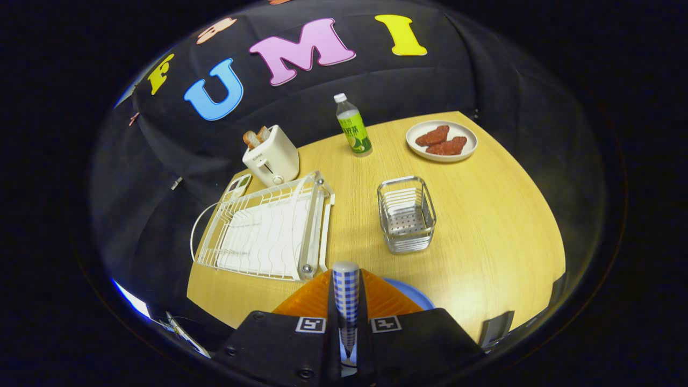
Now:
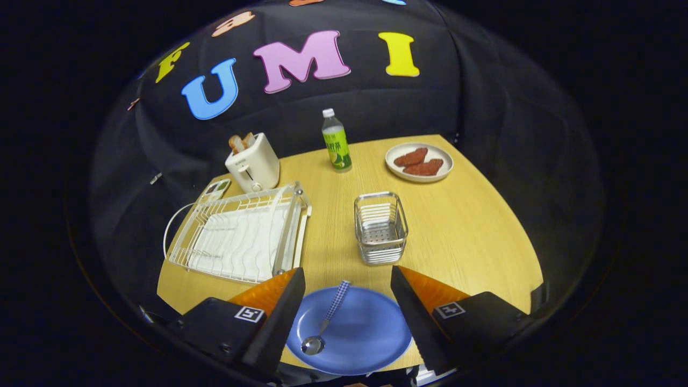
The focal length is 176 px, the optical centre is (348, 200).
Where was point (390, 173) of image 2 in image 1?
[413, 154]
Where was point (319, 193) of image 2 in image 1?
[341, 180]
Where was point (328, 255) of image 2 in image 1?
[354, 242]
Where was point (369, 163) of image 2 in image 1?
[390, 144]
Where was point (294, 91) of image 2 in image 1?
[301, 80]
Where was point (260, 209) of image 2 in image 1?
[283, 202]
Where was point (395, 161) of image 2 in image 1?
[417, 141]
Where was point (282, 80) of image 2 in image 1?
[287, 71]
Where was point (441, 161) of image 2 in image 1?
[464, 139]
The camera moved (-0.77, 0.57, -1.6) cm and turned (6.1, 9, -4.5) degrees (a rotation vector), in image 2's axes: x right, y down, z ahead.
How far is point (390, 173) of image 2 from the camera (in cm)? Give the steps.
Match in image 1: (413, 154)
Lens distortion: too large to triangulate
Depth by eye ≈ 46.9 cm
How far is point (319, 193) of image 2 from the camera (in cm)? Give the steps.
Match in image 1: (341, 180)
Lens distortion: small
Without the rotation = (341, 180) rotated by (-6.1, -9, 4.5) degrees = (314, 197)
Parallax in x = 314 - 319 = -5 px, too small to triangulate
Depth by eye ≈ 46.0 cm
